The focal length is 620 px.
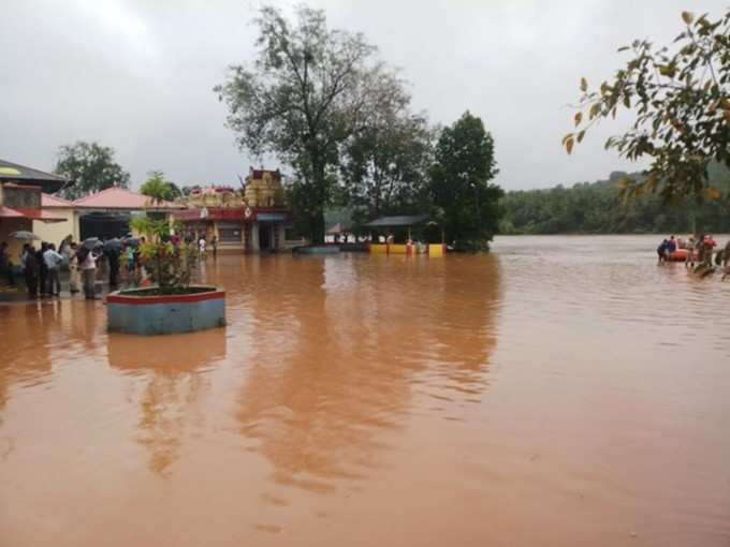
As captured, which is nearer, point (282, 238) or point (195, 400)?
point (195, 400)

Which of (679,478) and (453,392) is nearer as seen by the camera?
(679,478)

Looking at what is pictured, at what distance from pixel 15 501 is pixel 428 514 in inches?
110

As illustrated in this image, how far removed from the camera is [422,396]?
6.65 metres

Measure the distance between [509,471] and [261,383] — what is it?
3.56m

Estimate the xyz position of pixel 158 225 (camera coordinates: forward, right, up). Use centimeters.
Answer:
(1153, -382, 88)

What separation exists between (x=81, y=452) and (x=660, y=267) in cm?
2593

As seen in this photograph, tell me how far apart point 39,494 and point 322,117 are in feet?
154

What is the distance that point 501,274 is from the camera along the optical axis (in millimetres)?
24438

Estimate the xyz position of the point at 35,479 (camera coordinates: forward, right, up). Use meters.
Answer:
(4.57, -2.41, -1.52)

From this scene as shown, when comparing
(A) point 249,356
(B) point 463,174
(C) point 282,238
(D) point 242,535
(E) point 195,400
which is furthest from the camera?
(C) point 282,238

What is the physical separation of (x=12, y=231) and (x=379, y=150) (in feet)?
109

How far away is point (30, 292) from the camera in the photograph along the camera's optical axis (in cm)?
1648

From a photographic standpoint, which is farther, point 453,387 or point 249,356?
point 249,356

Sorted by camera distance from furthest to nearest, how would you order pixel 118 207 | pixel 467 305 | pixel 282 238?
pixel 282 238 → pixel 118 207 → pixel 467 305

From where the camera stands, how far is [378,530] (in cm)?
376

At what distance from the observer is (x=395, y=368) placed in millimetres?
8039

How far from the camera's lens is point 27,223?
21.5 meters

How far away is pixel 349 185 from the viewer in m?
53.9

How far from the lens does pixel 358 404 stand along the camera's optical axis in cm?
639

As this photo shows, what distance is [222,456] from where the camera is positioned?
498 centimetres

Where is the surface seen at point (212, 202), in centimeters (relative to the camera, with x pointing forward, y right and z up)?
(5184, -1273, 594)

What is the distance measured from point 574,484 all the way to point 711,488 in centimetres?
92
